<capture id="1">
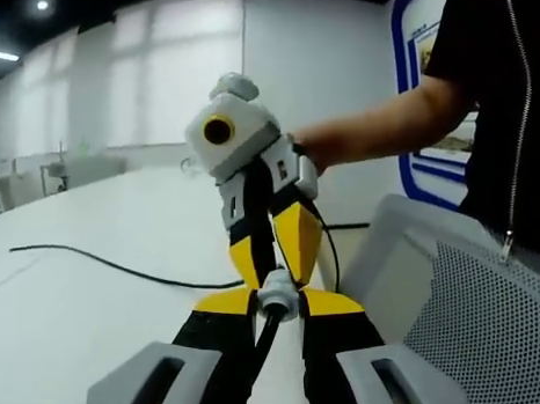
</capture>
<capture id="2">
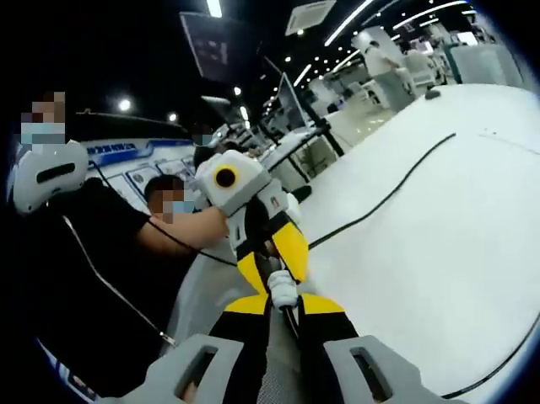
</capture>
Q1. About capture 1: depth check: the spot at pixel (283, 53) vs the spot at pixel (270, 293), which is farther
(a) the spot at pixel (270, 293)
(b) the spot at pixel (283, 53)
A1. b

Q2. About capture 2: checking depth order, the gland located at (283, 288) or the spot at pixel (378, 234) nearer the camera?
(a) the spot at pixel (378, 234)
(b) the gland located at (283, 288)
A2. b

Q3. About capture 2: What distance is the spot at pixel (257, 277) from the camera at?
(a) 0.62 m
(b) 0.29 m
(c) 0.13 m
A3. c

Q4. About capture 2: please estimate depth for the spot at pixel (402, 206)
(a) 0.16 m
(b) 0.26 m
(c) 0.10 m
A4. b

